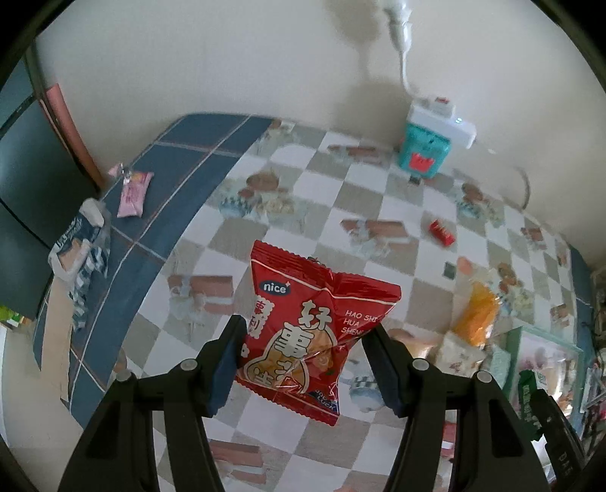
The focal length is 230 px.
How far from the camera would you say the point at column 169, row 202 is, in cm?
33.1 centimetres.
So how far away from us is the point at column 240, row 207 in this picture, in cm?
32.2 centimetres.
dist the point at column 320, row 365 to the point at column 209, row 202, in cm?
31.1 centimetres.
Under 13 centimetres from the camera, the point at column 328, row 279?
Yep.
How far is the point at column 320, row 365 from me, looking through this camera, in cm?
9.0 centimetres.
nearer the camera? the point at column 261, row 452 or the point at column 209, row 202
The point at column 261, row 452.
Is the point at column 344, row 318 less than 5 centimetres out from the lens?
Nope.
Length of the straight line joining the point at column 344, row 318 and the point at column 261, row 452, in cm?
21.0 centimetres.
